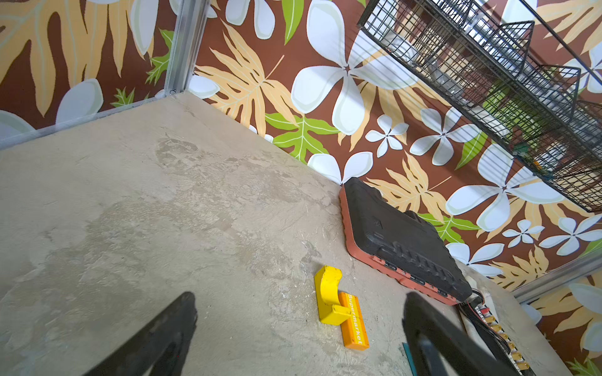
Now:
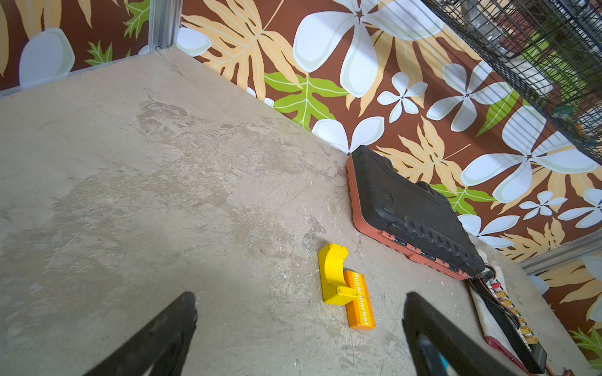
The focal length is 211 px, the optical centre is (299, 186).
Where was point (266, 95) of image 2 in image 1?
[266, 132]
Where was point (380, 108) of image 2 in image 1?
[368, 145]
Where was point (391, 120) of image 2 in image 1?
[379, 155]
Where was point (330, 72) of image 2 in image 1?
[324, 113]
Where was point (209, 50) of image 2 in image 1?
[217, 93]
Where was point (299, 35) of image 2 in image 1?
[297, 83]
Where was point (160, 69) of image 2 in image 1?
[175, 110]
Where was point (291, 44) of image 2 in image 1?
[289, 91]
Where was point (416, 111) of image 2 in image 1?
[400, 147]
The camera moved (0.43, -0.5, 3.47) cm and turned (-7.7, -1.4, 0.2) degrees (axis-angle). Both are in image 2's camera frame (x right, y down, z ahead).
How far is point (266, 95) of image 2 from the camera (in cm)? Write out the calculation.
Match in image 1: (266, 132)
Lens distortion: small, but non-square pixels can throw off triangulation
Estimated depth ~ 49.6 cm
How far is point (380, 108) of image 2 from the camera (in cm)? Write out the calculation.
Match in image 1: (368, 145)
Lens distortion: small
Without the rotation = (368, 145) rotated by (7.7, 1.4, -0.2) degrees = (376, 114)
Shift in y = 114 - 108 = 6 px, too small to triangulate
Estimated depth ~ 48.0 cm
